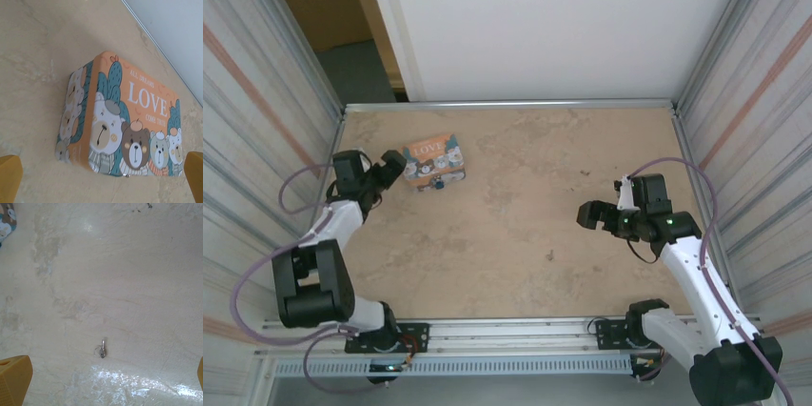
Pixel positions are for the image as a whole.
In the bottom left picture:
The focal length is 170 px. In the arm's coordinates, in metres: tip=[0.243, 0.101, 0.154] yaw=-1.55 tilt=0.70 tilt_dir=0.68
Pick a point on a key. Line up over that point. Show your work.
Key: at (102, 348)
Spot straight below the gripper: (165, 335)
Error right in the image ~ -0.100 m
Error up in the image ~ -0.027 m
Image right, in the arm's axes = (cos(yaw), sin(yaw)) = (cos(-1.55), sin(-1.55)) = (0.021, -1.000)
Image up, in the arm's axes = (-sin(yaw), cos(yaw)) = (1.000, 0.021)
Move = error right * image right + error up * image up = -0.100 * (0.021, -1.000) + (-0.027) * (1.000, 0.021) = (-0.029, 0.099) m
Target = tip + move = (0.243, 0.101) + (-0.029, 0.099) = (0.214, 0.200) m
Length of the move = sqrt((-0.029)**2 + 0.099**2) = 0.103 m
Lined up before moving (within 0.02 m)? 0.103 >= 0.02, so no
